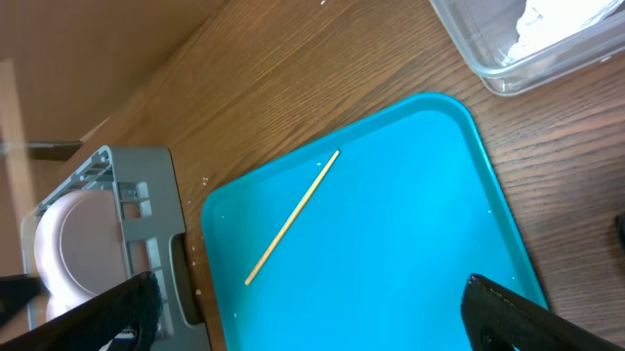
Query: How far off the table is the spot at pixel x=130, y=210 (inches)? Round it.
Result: 3
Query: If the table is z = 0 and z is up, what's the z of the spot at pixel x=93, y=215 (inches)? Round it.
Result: 5
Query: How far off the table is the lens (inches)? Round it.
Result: 13
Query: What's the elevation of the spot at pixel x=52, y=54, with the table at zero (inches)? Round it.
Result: 6
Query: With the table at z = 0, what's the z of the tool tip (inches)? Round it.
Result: 10
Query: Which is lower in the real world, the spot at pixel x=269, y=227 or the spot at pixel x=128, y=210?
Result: spot at pixel x=269, y=227
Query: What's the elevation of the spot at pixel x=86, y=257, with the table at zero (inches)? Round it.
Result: 6
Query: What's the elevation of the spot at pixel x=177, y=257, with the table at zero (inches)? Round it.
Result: 1
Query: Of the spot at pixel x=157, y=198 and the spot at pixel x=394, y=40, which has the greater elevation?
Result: spot at pixel x=157, y=198
